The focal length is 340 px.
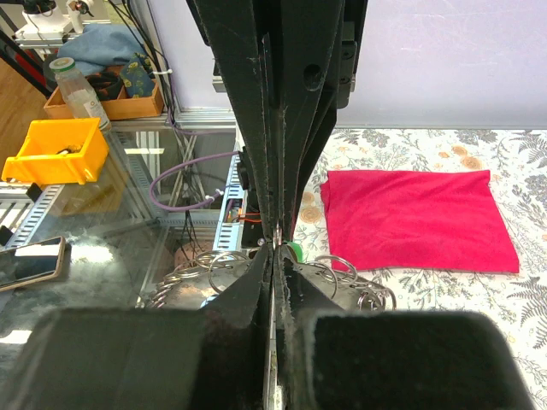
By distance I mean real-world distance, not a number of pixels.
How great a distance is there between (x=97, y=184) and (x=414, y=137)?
67.9 centimetres

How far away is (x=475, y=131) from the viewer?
28.82 inches

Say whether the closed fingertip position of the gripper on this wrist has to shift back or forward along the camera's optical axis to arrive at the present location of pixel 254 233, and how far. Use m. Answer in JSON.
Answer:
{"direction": "forward", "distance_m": 0.428}

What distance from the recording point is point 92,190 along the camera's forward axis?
66.7 centimetres

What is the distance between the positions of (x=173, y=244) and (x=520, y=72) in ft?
2.601

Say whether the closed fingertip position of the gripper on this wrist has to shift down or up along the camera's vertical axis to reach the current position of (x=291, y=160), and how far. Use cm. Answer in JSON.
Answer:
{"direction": "up", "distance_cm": 4.0}

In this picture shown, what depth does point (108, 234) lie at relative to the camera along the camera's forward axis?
0.595 metres

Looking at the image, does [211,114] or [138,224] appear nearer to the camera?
[138,224]

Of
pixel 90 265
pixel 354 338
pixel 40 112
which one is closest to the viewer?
pixel 354 338

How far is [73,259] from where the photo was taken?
22.21 inches

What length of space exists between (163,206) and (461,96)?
0.692 metres

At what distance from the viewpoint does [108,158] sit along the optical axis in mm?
727

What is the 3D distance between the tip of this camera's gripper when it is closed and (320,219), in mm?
452

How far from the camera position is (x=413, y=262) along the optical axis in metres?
0.520

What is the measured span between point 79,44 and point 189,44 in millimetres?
381

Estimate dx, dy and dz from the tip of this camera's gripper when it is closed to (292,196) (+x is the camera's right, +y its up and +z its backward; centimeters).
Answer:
(0.8, 2.4, -0.7)

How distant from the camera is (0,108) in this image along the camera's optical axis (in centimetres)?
183.5

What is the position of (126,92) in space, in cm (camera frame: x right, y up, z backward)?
(-36.9, 28.7, -81.8)

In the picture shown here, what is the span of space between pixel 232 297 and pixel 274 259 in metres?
0.039

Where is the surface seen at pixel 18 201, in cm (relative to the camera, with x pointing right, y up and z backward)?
(-51.1, 1.5, -65.4)

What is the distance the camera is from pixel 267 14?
0.114m

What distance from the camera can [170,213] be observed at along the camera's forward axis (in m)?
0.621

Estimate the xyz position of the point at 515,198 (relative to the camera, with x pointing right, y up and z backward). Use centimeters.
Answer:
(44.0, 1.9, -60.8)

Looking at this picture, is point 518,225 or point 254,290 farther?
point 518,225

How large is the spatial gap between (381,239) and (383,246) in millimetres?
14

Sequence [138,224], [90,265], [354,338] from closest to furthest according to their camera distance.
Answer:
1. [354,338]
2. [90,265]
3. [138,224]

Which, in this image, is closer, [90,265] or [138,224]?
[90,265]
